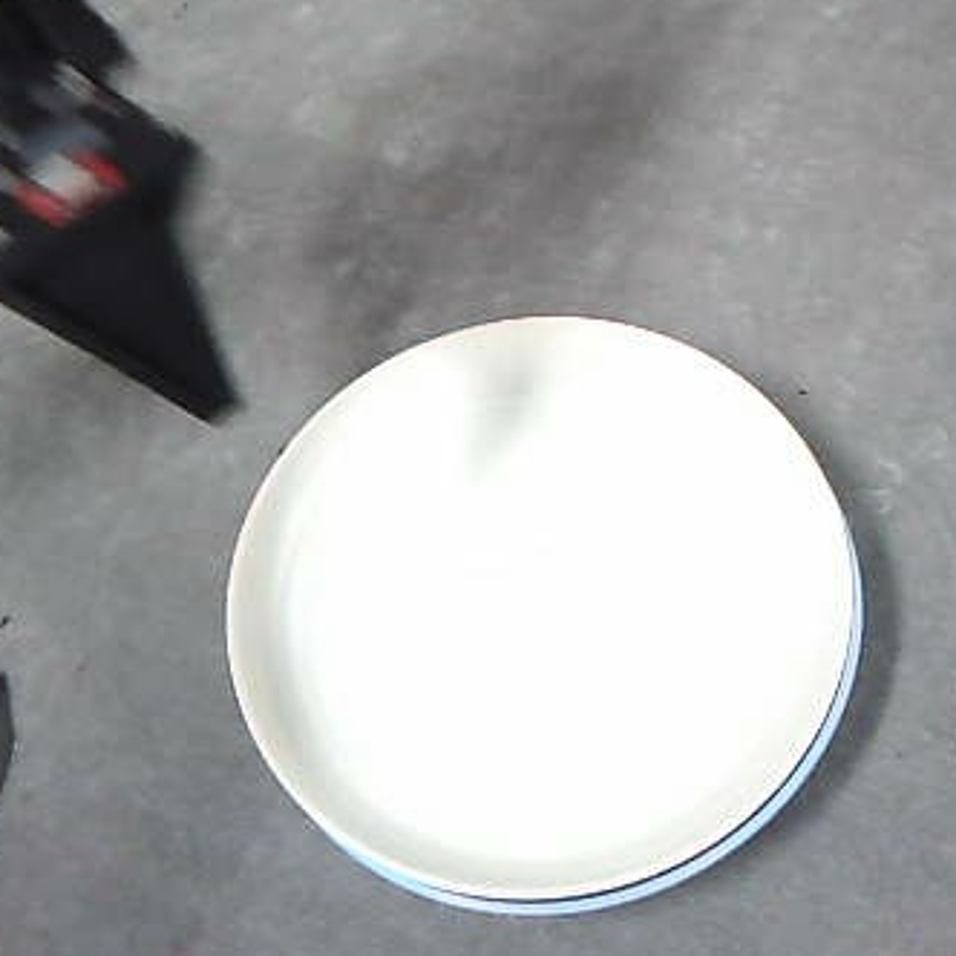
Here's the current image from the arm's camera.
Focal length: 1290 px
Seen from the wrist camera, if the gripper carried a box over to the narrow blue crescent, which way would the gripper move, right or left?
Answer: right
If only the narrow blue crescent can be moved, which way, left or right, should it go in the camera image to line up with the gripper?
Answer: left
